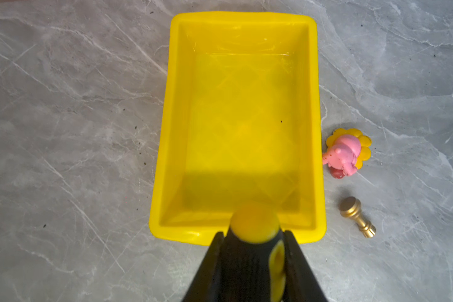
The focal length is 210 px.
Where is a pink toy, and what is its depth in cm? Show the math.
Location: (343, 153)
Edge pixels: (336, 177), (345, 134)
Size in the image = √((345 - 336)² + (177 - 134)²) = 44 px
Physical size ≈ 5.5 cm
Depth = focal length × physical size / size in the image = 210 × 5.5 / 44 = 26.2 cm
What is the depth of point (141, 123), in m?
0.308
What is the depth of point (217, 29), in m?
0.267
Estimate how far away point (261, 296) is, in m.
0.062
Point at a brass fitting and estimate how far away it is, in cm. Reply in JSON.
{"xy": [351, 203], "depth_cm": 26.6}
